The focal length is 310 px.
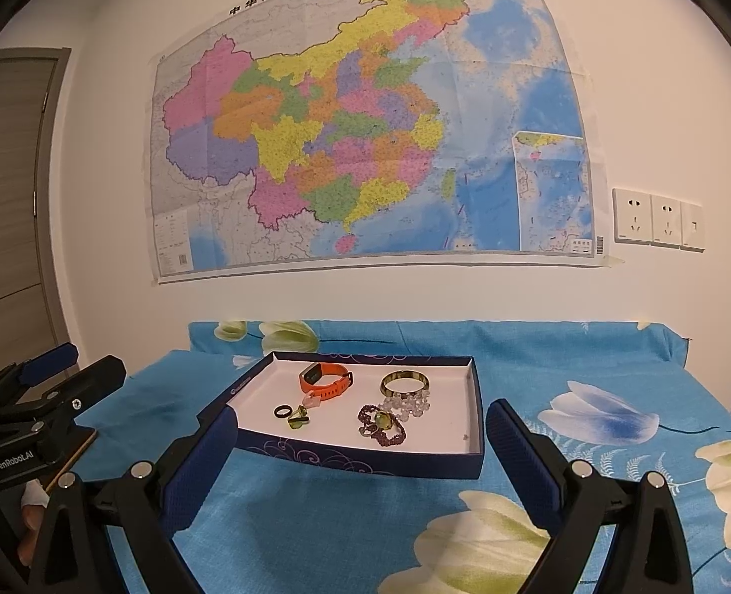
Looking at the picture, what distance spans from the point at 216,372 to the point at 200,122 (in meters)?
0.514

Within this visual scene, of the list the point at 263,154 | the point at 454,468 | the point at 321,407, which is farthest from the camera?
the point at 263,154

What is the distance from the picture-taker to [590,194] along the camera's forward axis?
1.214ft

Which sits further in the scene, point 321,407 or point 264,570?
point 321,407

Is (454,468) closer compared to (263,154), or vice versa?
(454,468)

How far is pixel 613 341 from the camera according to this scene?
384mm

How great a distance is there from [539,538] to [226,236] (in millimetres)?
645

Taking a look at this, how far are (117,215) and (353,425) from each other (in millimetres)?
859

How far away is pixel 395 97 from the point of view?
1.352 ft

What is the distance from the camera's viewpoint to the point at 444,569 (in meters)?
0.137

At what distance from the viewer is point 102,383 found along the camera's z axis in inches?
4.21

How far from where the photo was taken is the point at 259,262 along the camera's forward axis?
0.548m

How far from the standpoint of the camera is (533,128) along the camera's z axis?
37.1 centimetres

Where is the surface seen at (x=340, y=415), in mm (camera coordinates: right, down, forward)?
(-29, 135, 334)

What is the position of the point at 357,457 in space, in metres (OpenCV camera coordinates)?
(-0.006, 0.136, 0.237)

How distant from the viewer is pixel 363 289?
0.508 m

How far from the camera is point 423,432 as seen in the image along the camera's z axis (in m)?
0.289

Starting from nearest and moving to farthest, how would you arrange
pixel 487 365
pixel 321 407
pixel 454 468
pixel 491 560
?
pixel 491 560
pixel 454 468
pixel 321 407
pixel 487 365

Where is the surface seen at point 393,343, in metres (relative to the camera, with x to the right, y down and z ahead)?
(0.045, 0.074, 0.484)

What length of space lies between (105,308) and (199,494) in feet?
3.517

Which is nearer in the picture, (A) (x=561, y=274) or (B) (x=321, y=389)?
(B) (x=321, y=389)

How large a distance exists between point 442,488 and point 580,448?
0.148m

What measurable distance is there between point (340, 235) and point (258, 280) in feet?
0.609
